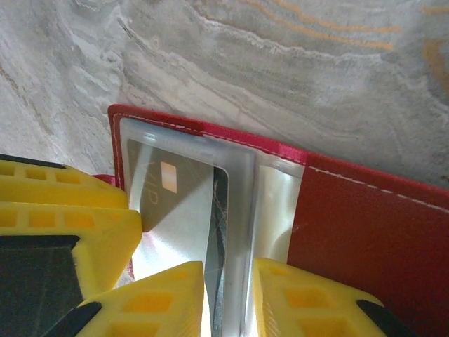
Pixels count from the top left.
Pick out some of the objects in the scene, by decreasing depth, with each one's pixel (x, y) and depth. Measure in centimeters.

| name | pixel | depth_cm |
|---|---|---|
| silver plastic card | [222, 205] | 9.4 |
| red leather wallet | [386, 236] | 6.6 |

